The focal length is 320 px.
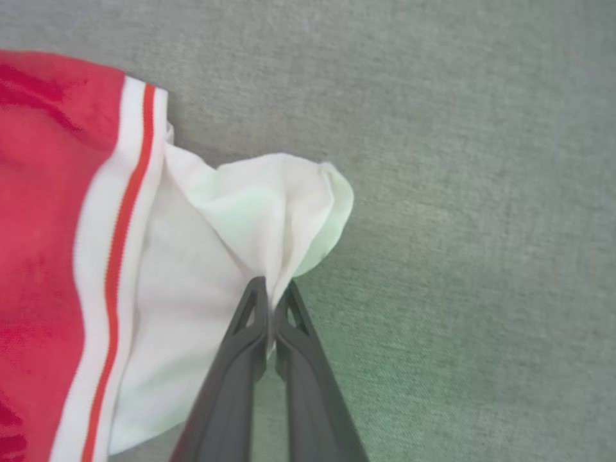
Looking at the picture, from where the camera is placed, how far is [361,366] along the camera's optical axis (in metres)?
0.121

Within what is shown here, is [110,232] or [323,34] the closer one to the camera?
[110,232]

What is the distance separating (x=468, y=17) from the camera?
13.7 cm

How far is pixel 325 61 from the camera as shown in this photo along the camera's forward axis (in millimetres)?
128

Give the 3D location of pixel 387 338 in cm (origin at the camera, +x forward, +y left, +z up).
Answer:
(12.2, -2.9, -3.9)

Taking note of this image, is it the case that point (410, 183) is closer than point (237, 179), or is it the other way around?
point (237, 179)

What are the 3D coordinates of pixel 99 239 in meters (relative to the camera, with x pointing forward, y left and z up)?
(0.101, 0.071, -0.003)

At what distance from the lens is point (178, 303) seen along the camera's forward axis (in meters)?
0.105

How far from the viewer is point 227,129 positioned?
0.121m

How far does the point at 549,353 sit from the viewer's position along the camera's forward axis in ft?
0.417

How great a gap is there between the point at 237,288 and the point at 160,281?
1.10 inches

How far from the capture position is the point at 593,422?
128mm

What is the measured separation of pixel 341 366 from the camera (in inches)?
4.73

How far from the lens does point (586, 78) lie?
0.459 ft

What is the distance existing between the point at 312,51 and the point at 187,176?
2.83 inches

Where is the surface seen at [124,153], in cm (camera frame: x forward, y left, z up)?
(10.5, 6.4, 2.8)

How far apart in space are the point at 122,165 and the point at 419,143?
4.34 inches

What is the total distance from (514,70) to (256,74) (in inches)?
4.05

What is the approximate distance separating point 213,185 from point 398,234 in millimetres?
70

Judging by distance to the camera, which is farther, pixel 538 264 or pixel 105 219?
pixel 538 264

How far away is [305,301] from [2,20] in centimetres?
17.8
